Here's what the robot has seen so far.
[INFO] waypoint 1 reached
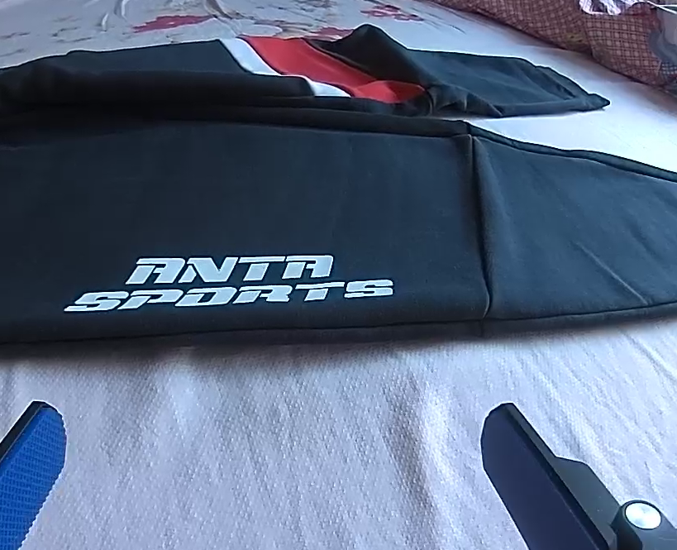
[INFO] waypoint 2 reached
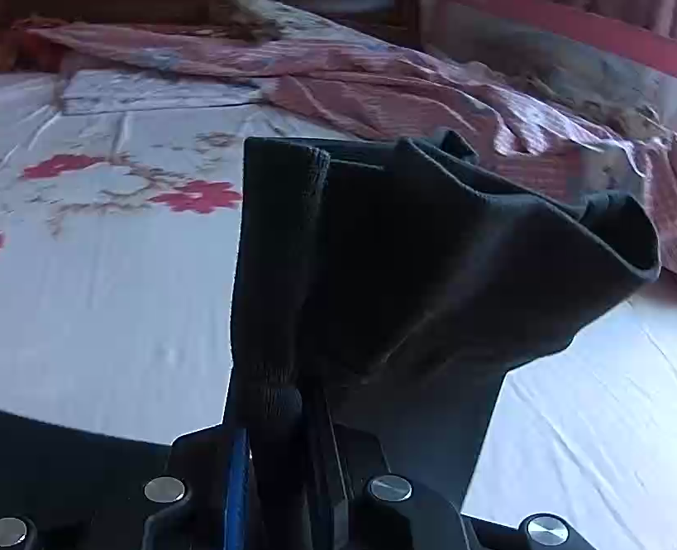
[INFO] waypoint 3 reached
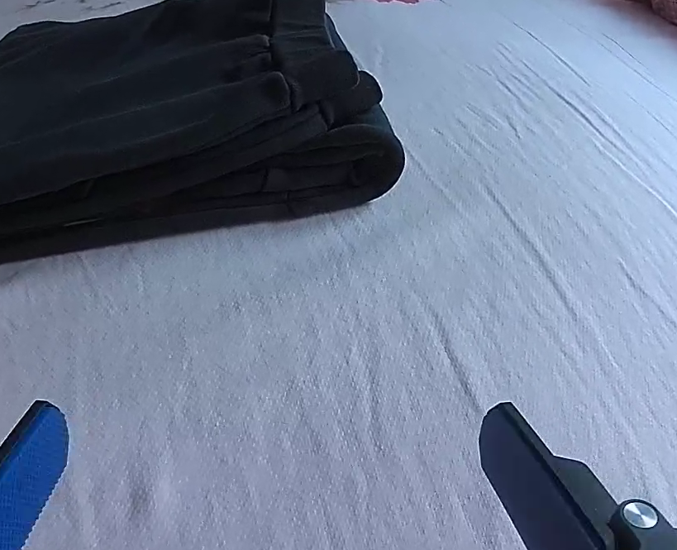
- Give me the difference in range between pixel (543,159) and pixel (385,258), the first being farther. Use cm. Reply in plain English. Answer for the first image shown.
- The range offset of pixel (543,159) beyond pixel (385,258) is 10.9 centimetres.
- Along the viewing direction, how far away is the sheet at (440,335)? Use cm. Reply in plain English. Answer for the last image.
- Looking through the camera, the sheet at (440,335) is about 21.3 centimetres away.
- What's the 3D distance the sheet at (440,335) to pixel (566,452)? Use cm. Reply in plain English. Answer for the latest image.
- As the crow flies, the sheet at (440,335) to pixel (566,452) is 7.3 centimetres.
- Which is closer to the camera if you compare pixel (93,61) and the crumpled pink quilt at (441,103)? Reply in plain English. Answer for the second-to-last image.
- Of pixel (93,61) and the crumpled pink quilt at (441,103), the shallower in depth is the crumpled pink quilt at (441,103).
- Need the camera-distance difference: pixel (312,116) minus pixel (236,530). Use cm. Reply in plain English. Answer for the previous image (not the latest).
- Pixel (312,116) is farther from the camera than pixel (236,530) by 89.3 centimetres.
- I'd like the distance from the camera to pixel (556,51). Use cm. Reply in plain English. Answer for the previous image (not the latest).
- Along the camera's viewing axis, pixel (556,51) is 140.5 centimetres out.
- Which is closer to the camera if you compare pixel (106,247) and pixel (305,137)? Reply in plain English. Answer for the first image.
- Comparing pixel (106,247) and pixel (305,137), the smaller distance from the camera belongs to pixel (106,247).
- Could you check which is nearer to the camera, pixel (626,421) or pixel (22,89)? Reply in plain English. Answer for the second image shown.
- Weighing pixel (626,421) against pixel (22,89) for camera distance, the nearer is pixel (626,421).
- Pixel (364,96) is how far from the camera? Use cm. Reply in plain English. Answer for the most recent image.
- Measured from the camera, pixel (364,96) is 25.3 centimetres away.
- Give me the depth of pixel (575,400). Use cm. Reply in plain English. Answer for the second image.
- In camera coordinates, pixel (575,400) has a depth of 38.7 centimetres.
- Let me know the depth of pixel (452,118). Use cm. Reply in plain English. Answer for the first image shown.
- The estimated depth of pixel (452,118) from the camera is 40.3 centimetres.
